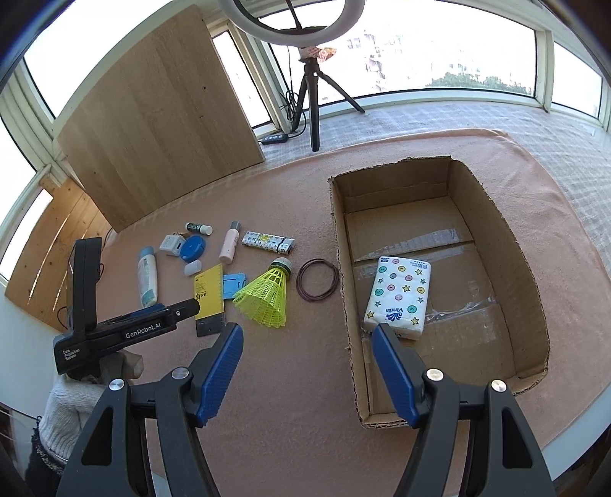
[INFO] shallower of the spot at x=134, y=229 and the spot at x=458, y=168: the spot at x=458, y=168
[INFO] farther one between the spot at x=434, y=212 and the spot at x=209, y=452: the spot at x=434, y=212
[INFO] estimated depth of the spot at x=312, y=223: 13 inches
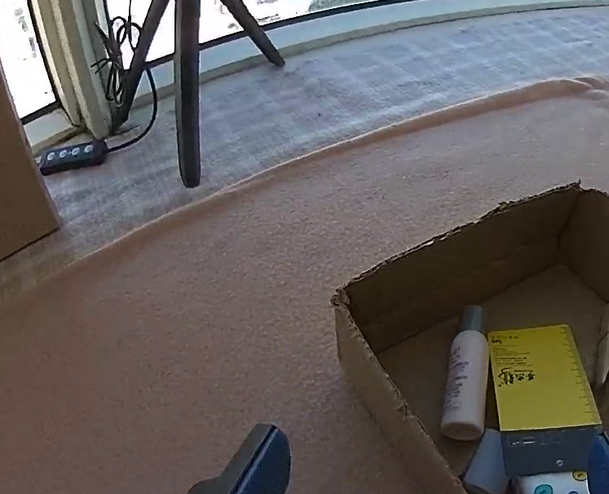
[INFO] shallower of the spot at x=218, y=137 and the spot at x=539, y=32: the spot at x=218, y=137
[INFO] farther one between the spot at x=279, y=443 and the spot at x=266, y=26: the spot at x=266, y=26
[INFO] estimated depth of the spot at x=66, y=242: 14 inches
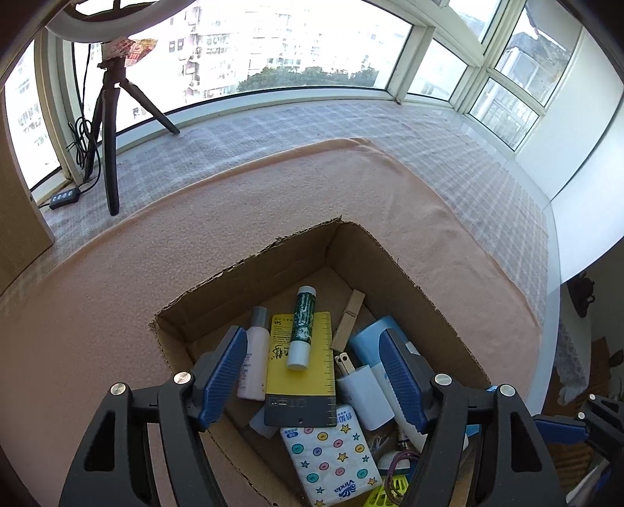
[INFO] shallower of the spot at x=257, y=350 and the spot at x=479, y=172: the spot at x=257, y=350
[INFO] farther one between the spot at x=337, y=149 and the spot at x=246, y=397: the spot at x=337, y=149
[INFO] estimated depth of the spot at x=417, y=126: 22 inches
